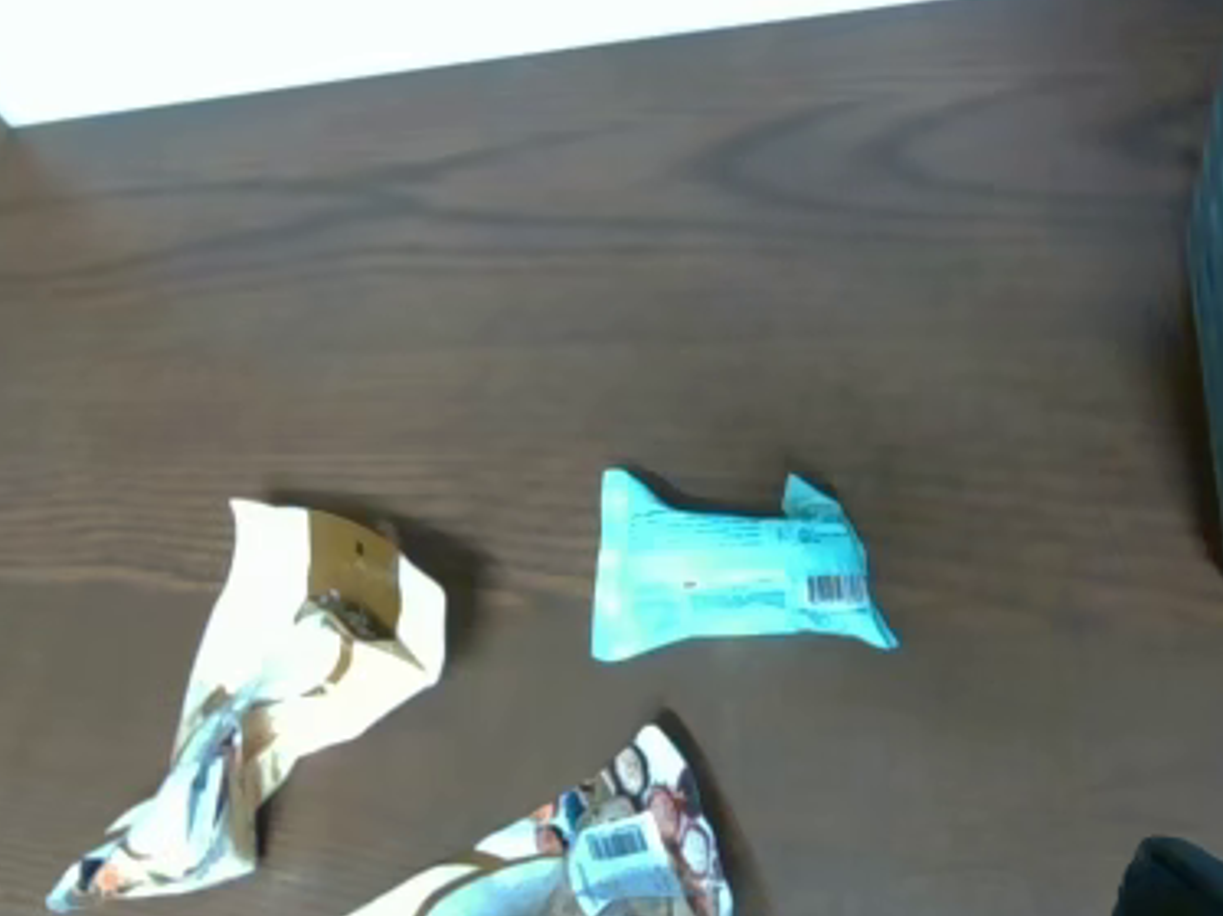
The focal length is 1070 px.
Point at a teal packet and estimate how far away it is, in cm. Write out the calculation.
Position in the image: (707, 574)
Opposite edges: (600, 564), (864, 564)
Apparent size = 864 − 600 = 264 px
Real size ≈ 11.0 cm
Distance from the camera = focal length × real size ÷ apparent size = 1070 × 11.0 ÷ 264 = 44.6 cm
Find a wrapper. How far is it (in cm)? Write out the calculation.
Position in the image: (322, 639)
Opposite edges: (195, 889), (364, 527)
Apparent size = √((364 − 195)² + (889 − 527)²) = 400 px
Real size ≈ 17.9 cm
Distance from the camera = focal length × real size ÷ apparent size = 1070 × 17.9 ÷ 400 = 47.9 cm
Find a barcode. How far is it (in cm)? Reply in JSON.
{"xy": [838, 587], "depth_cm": 42.7}
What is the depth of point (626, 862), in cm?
43.2
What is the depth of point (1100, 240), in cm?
48.5
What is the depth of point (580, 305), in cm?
56.3
